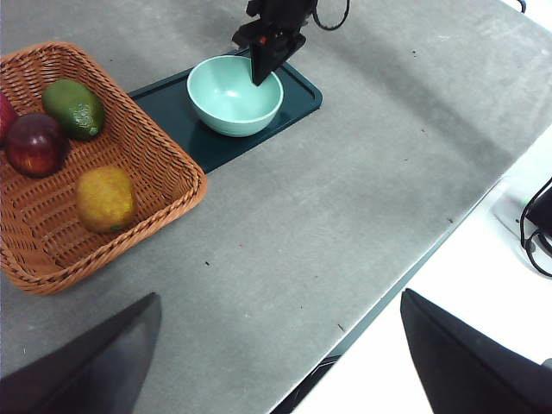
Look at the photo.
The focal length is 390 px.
Is the claim 'the dark red-purple fruit seen at (x=35, y=144) is not on the right side of the photo' correct?
Yes

Turn the image upside down: which of the green fruit seen at (x=73, y=108) or the round orange fruit seen at (x=104, y=198) would now appear higher?
The round orange fruit

